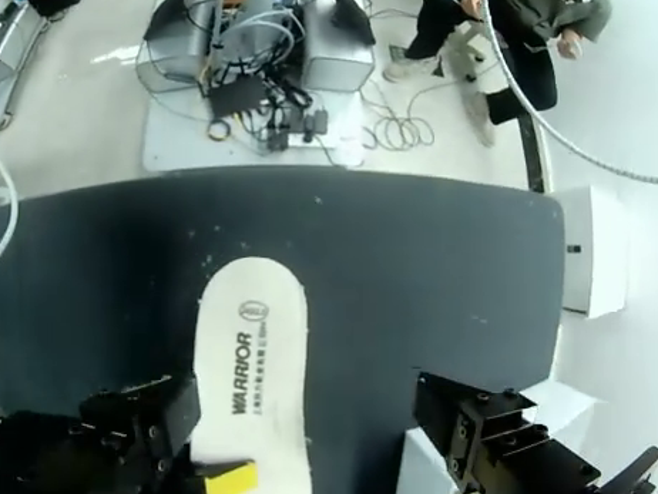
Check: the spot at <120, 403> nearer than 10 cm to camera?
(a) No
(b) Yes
(b) Yes

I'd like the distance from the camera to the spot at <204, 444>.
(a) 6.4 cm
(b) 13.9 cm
(b) 13.9 cm

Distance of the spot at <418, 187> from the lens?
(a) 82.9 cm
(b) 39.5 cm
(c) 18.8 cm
(b) 39.5 cm

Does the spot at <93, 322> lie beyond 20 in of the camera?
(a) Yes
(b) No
(b) No

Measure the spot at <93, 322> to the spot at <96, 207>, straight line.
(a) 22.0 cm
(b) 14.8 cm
(b) 14.8 cm

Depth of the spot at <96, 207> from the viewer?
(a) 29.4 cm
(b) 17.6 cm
(a) 29.4 cm

